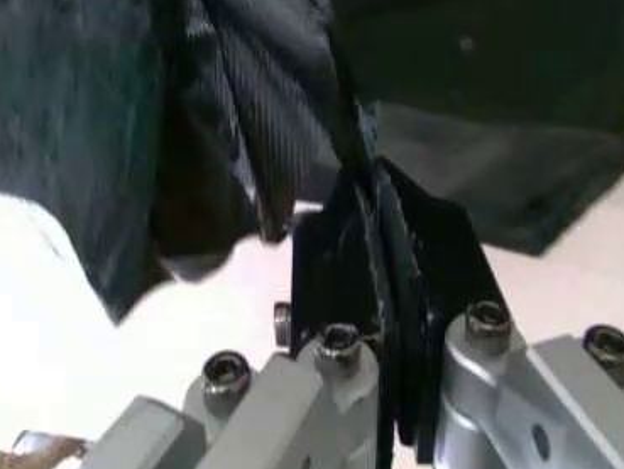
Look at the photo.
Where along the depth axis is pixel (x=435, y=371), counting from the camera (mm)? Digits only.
98
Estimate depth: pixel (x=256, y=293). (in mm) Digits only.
457
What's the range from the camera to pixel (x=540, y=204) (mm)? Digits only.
289
